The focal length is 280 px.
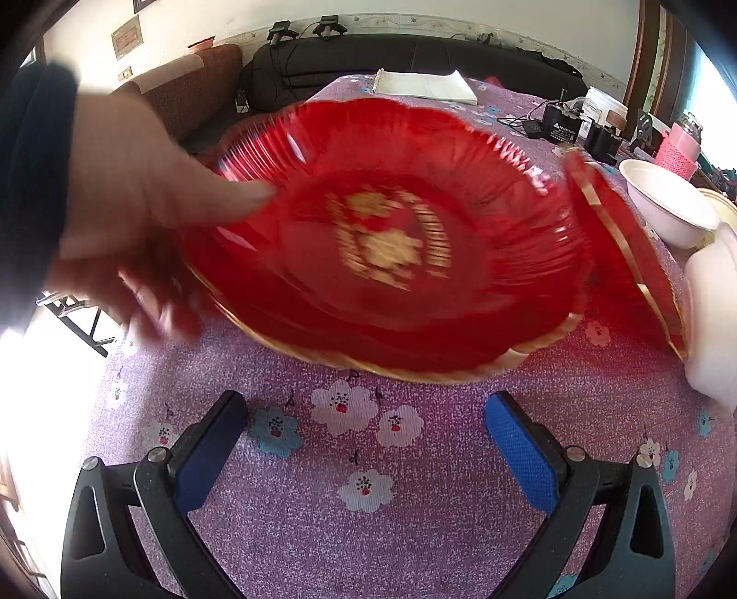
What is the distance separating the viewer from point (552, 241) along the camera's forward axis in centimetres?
12.4

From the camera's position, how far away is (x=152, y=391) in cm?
10.3

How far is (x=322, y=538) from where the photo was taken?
0.080m

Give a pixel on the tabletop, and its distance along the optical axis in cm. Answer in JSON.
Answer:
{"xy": [368, 529], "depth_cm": 8.3}

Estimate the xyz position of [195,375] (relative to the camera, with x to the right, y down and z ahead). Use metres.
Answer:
(-0.079, 0.030, 0.110)

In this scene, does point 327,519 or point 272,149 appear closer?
point 327,519

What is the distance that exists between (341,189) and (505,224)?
0.348 feet

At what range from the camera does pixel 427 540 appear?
3.11 inches

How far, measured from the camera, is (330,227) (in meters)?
0.157

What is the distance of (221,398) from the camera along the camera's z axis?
0.094 metres

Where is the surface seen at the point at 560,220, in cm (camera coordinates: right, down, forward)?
(10.6, -4.9, 12.3)

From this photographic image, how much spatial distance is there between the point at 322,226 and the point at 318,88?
134.1cm

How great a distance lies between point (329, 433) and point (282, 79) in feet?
5.054

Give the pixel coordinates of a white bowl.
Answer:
[667, 202]

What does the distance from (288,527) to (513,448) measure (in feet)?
0.289

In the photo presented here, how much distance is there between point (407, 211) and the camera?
16.9 cm

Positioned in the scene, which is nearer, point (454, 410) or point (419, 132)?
point (454, 410)

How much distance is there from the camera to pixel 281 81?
1.007 meters
